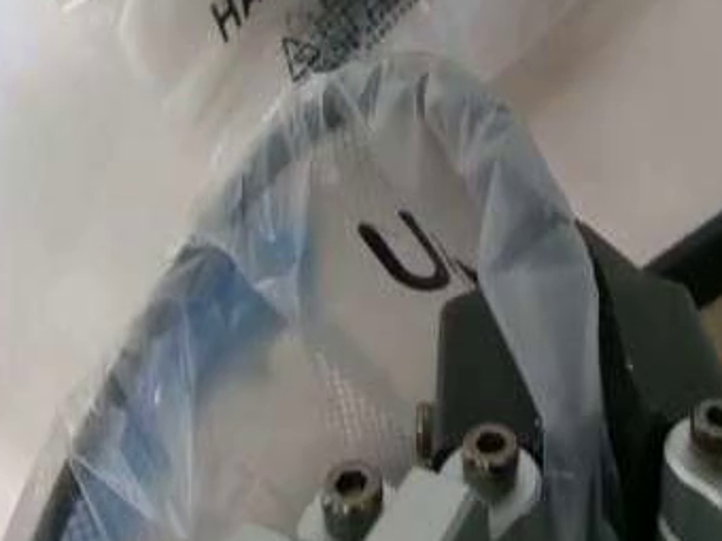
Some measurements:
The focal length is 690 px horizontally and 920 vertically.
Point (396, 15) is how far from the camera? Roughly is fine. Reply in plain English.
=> Along the camera's viewing axis, point (396, 15) is 36cm out.
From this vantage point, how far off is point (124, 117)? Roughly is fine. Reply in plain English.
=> In camera coordinates, point (124, 117) has a depth of 46cm.
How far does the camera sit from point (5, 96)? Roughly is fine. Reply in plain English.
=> The camera is separated from point (5, 96) by 46cm.
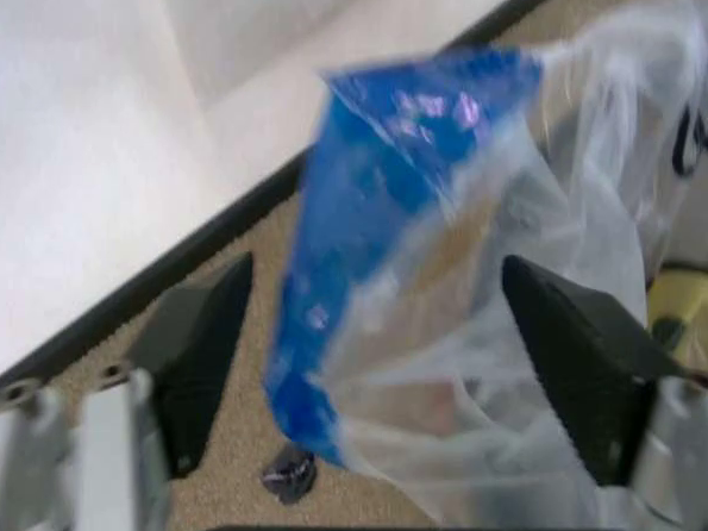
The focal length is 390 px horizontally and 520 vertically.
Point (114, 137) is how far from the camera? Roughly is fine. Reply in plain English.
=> Along the camera's viewing axis, point (114, 137) is 31cm out.
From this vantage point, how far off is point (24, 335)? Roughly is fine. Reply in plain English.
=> In camera coordinates, point (24, 335) has a depth of 38cm.
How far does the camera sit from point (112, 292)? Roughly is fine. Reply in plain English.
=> The camera is separated from point (112, 292) by 43cm.
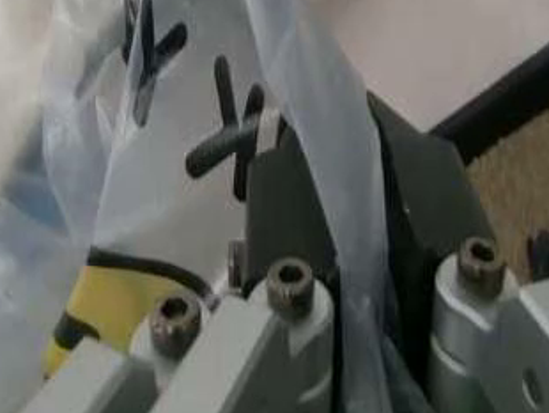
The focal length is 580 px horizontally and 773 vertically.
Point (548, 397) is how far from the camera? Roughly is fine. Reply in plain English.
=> Along the camera's viewing axis, point (548, 397) is 7cm out.
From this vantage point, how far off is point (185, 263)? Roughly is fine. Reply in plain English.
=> In camera coordinates, point (185, 263) has a depth of 15cm.
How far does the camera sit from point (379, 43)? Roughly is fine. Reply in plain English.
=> The camera is separated from point (379, 43) by 46cm.
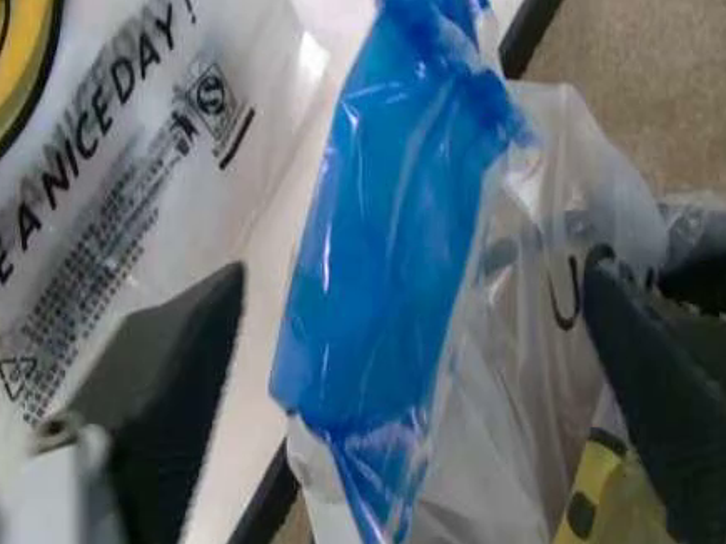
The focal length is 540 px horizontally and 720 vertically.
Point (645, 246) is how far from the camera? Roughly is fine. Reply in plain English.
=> Along the camera's viewing axis, point (645, 246) is 21cm out.
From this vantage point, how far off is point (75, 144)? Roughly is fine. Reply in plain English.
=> In camera coordinates, point (75, 144) has a depth of 29cm.
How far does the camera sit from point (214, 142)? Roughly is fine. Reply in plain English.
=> The camera is separated from point (214, 142) by 34cm.
